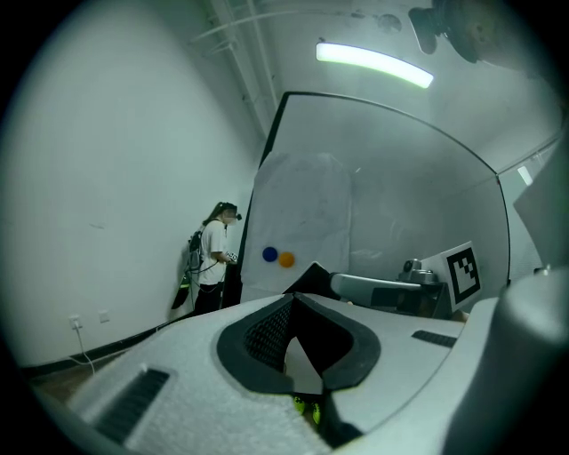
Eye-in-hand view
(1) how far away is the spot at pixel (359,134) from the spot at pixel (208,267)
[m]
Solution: Approximately 1.381 m.
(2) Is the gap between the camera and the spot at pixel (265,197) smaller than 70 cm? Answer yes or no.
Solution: yes
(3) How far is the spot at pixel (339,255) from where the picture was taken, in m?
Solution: Looks like 0.246 m.
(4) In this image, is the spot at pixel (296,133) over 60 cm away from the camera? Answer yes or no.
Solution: no
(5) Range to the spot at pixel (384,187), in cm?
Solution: Estimated at 26.3 cm.
